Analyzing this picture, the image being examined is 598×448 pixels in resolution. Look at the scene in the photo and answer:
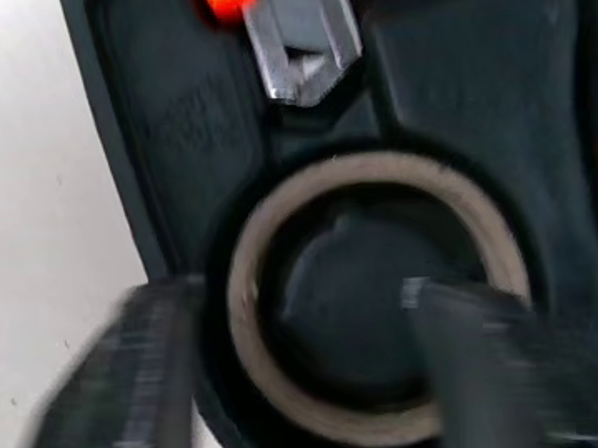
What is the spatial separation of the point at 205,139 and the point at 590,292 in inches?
2.67

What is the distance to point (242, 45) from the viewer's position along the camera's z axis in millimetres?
114

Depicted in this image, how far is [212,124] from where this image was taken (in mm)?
112

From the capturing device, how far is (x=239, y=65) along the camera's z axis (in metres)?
0.114

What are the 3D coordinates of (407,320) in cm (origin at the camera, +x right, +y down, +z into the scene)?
(1.8, 1.7, 11.2)

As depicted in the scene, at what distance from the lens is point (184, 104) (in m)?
0.112

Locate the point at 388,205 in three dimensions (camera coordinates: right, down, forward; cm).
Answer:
(1.5, -0.3, 11.3)

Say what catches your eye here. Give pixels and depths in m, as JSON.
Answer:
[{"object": "tape roll", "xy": [375, 295], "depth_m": 0.112}]

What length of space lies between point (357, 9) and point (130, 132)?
1.73 inches

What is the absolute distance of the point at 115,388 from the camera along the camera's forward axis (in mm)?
71

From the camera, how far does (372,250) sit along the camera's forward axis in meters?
0.112

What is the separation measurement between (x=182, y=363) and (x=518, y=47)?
0.075 m

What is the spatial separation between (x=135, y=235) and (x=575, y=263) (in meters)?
0.072

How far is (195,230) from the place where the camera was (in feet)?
0.361

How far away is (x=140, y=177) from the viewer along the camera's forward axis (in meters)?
0.108
